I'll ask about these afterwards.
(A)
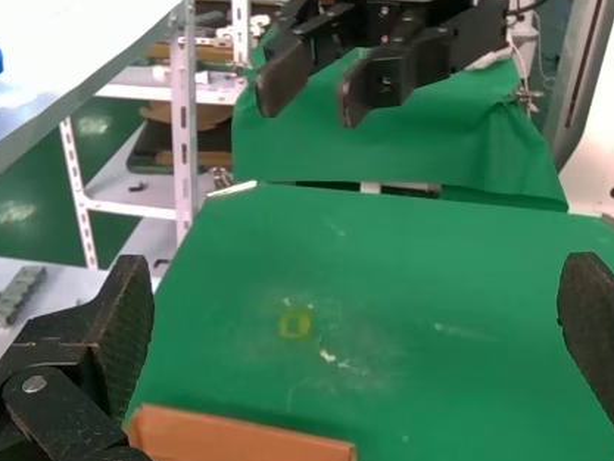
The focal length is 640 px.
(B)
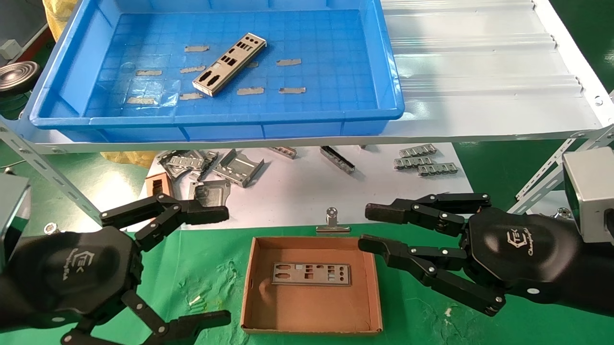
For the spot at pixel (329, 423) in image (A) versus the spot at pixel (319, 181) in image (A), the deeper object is the spot at pixel (319, 181) in image (A).
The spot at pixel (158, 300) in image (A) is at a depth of 71.0 cm.
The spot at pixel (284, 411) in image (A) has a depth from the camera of 58.7 cm.
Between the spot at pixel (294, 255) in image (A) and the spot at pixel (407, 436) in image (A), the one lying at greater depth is the spot at pixel (294, 255) in image (A).
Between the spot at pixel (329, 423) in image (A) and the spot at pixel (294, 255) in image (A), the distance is 26.0 cm.
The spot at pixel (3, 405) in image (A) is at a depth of 10.7 cm.
